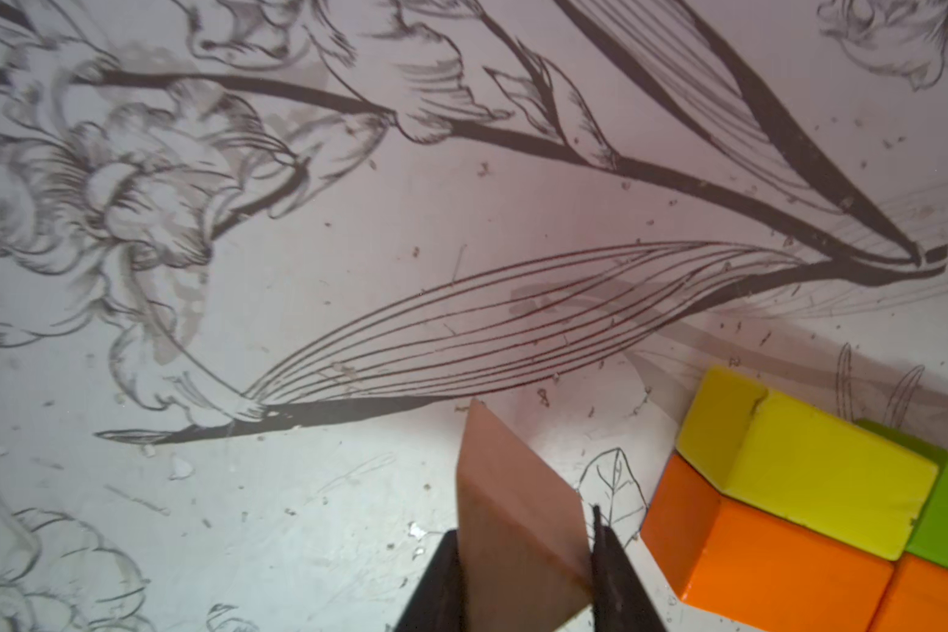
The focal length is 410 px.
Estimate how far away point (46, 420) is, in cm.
11.7
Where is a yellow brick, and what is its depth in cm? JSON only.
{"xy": [775, 452], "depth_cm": 11.0}
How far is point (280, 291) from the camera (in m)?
0.121
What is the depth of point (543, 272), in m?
0.128
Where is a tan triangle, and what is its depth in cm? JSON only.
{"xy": [522, 523], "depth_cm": 8.5}
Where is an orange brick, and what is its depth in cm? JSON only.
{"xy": [746, 566], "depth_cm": 11.3}
